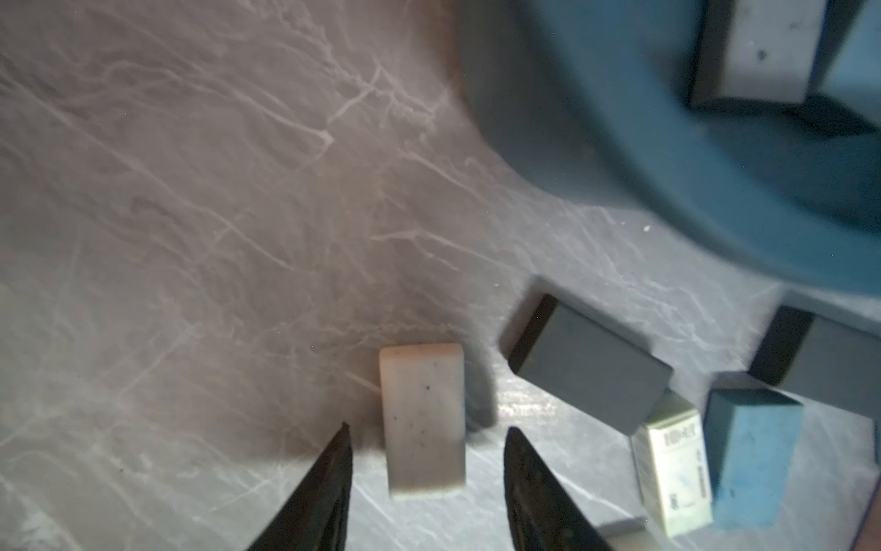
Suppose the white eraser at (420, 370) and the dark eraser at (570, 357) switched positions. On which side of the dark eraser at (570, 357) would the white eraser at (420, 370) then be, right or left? Right
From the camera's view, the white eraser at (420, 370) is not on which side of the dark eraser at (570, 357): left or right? Right
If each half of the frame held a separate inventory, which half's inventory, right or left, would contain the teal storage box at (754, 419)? Right
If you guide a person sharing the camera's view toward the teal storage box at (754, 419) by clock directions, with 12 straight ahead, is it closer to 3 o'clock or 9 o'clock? 3 o'clock
